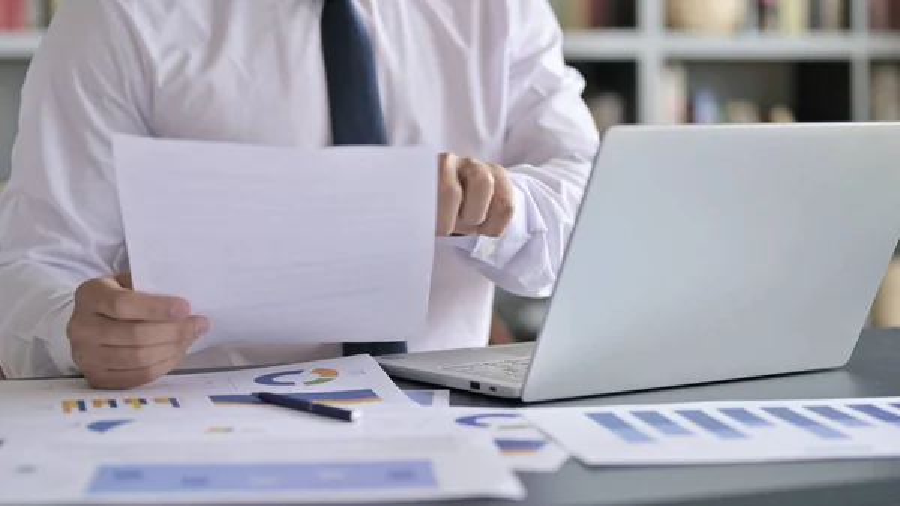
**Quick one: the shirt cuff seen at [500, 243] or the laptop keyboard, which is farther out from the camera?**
The shirt cuff.

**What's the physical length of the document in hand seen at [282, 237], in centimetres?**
Roughly 27 cm.

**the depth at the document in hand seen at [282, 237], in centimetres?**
Roughly 165 cm.

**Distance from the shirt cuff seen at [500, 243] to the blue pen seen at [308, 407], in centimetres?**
Roughly 52 cm.

